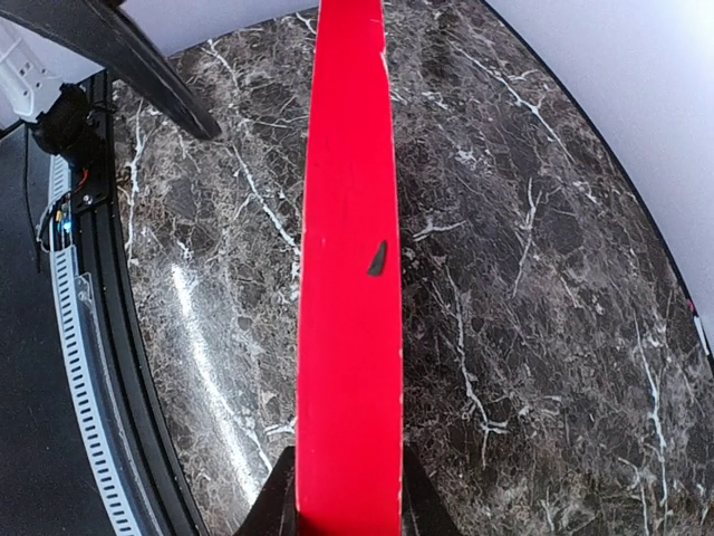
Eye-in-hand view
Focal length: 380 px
the surface at [369, 517] or the surface at [118, 226] in front = the surface at [369, 517]
the surface at [47, 193] farther than the surface at [124, 507] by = 12.9 centimetres
3D dist the surface at [602, 36] to the surface at [118, 226] = 75.0 centimetres
distance camera to the surface at [195, 254] = 43.4 centimetres
